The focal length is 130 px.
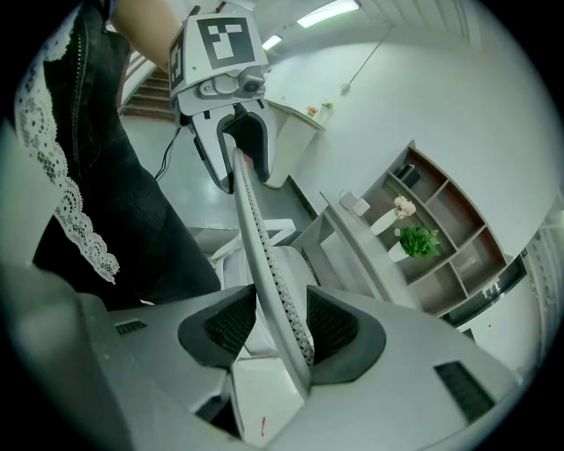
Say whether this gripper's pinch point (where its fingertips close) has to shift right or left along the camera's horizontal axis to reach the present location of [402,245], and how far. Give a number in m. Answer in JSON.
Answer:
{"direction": "right", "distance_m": 0.646}

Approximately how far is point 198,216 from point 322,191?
0.733m

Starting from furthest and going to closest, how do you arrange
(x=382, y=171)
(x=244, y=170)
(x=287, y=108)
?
(x=287, y=108) > (x=382, y=171) > (x=244, y=170)

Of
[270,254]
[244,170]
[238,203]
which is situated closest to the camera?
[270,254]

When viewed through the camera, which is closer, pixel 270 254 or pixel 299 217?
pixel 270 254

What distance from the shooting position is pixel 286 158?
1199 millimetres

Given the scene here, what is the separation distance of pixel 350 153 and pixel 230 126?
115.9 centimetres

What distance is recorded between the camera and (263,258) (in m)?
0.092

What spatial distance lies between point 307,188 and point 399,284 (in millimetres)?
1177

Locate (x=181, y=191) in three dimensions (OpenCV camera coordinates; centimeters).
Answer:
(-67.3, -21.0, 75.0)

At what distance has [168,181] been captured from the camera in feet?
2.432

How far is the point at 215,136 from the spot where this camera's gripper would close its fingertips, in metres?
0.160

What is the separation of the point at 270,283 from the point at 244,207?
63 millimetres

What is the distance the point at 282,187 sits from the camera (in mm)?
1496

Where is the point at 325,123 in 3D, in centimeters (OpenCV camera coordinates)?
(47.1, -107.6, 120.5)

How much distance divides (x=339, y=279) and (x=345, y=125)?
4.466ft

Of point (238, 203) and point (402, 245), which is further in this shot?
point (402, 245)

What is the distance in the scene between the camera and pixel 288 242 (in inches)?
44.14

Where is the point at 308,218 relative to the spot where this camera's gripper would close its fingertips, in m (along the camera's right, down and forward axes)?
(0.275, -0.094, 1.206)

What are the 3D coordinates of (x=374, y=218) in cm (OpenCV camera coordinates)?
(65.7, -2.9, 83.9)

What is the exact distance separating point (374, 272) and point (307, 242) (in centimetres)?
57.5

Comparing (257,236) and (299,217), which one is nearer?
(257,236)

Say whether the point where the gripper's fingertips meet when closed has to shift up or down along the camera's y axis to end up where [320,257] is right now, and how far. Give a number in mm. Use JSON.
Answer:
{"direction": "down", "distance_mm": 214}

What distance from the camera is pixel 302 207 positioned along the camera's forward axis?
4.616 ft

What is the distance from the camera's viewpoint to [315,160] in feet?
4.361

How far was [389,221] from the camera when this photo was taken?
657mm

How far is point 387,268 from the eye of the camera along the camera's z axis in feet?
1.735
